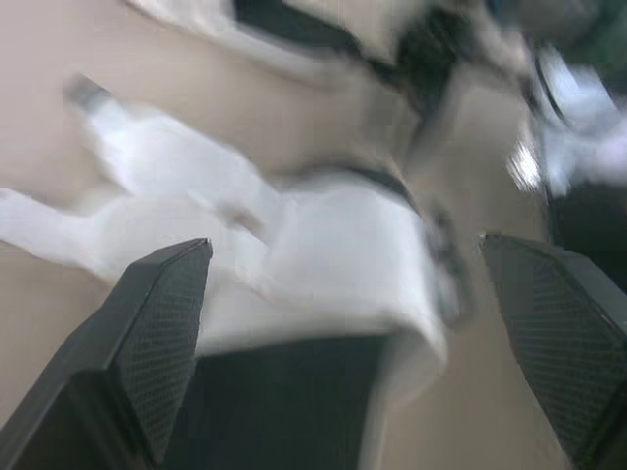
1. Could you check if point x=141, y=404 is closer to the camera than 3 centimeters?
no
2. In this picture, how far from the camera is point x=499, y=245? Reply in plain English.
From where the picture was taken, point x=499, y=245 is about 9.5 centimeters away.
3. Point x=21, y=407: more than 8 centimeters from the lens or not?
no
4. Not the pixel distance, the real one: how far is point x=593, y=444 from point x=141, y=404? Reply in plain English.
The segment joining point x=593, y=444 and point x=141, y=404 has a length of 7.3 centimeters.
5. How much greater is the camera distance to point x=544, y=181 than to point x=182, y=352? Reply in plain English.
The depth of point x=544, y=181 exceeds that of point x=182, y=352 by 25.8 centimeters.
6. checking depth order, point x=593, y=444 or point x=187, y=251 nearer the camera? Reply in plain English.
For point x=593, y=444 versus point x=187, y=251, closer to the camera is point x=593, y=444.
7. Between point x=187, y=251 and point x=21, y=407, what's the distance? Reply in plain English.
The Euclidean distance from point x=187, y=251 to point x=21, y=407 measures 4.2 centimeters.
